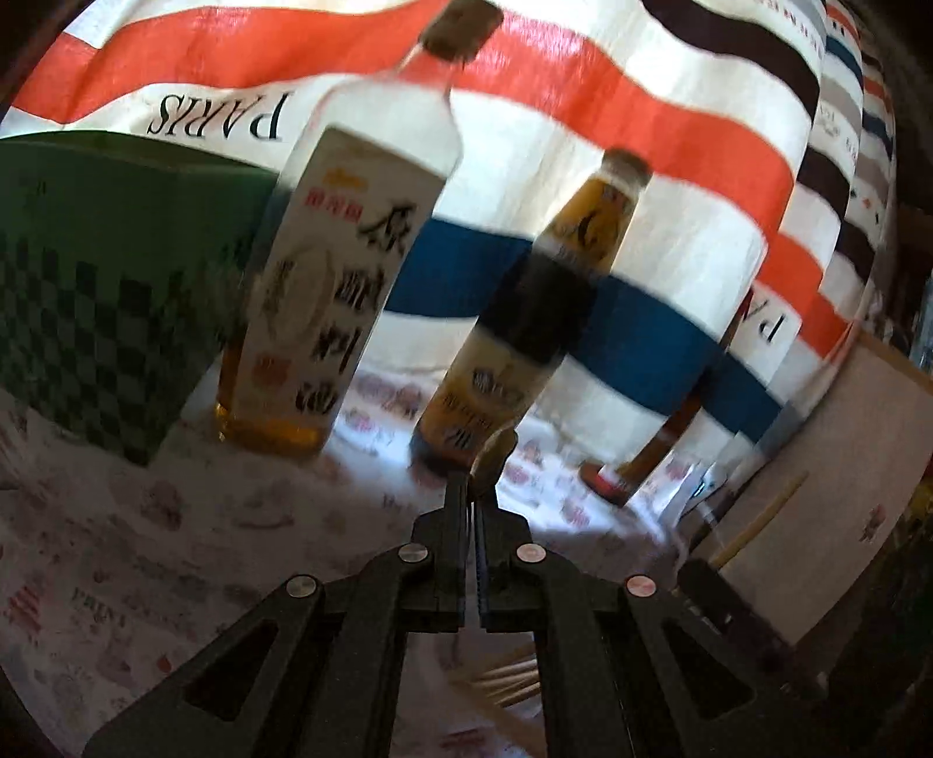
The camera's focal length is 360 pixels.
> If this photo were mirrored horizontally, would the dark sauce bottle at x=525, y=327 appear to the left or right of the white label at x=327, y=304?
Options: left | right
left
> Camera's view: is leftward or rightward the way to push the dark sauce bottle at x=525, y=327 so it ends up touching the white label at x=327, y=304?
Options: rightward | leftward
leftward
